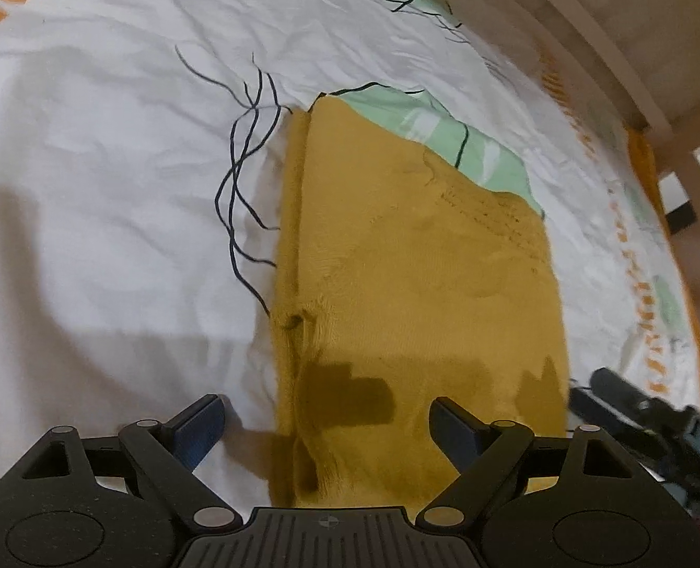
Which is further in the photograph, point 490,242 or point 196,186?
point 490,242

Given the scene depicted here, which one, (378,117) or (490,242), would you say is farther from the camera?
(378,117)

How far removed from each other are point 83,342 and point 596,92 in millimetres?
1223

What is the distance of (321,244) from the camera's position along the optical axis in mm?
175

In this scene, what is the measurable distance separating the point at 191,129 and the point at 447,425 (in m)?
0.182

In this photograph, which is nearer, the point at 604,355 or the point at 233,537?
the point at 233,537

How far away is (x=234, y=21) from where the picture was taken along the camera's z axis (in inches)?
9.85

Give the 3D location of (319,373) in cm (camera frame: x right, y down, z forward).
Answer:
(-1.2, 3.4, 14.9)

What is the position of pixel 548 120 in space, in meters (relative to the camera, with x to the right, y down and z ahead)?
(0.319, -0.267, 0.530)

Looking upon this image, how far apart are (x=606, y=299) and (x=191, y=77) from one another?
43.5cm

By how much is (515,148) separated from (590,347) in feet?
0.737

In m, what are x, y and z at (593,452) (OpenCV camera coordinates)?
(0.061, 0.040, 0.076)

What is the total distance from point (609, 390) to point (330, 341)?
14.9 cm

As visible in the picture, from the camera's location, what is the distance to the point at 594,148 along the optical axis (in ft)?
2.143

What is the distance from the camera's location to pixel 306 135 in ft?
0.698

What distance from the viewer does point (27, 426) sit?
8.7 cm

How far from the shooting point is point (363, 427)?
14.8 cm

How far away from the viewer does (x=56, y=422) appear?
9.4 cm

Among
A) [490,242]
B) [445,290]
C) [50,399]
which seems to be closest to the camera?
[50,399]

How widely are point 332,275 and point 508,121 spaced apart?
368 mm

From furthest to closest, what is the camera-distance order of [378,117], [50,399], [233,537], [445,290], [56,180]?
[378,117], [445,290], [56,180], [50,399], [233,537]

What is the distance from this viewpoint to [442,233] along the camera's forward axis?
0.218 m

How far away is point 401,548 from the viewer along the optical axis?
0.051 m
